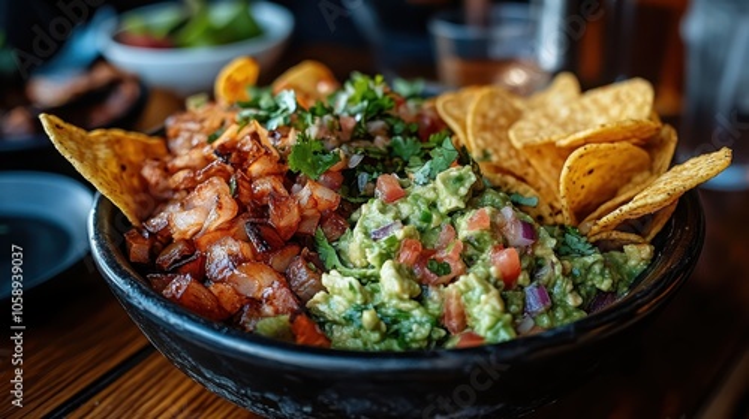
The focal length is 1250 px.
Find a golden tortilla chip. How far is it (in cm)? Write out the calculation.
Pixel: (667, 189)
Edge pixels: (590, 234), (730, 151)
Size in the image = √((730 − 590)² + (234 − 151)²) = 163 px
True size ≈ 5.5 cm
Distance = focal length × true size ÷ size in the image = 1250 × 5.5 ÷ 163 = 42.2 cm
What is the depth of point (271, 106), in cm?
47.2
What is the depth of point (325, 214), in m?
0.425
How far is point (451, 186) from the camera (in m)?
0.418
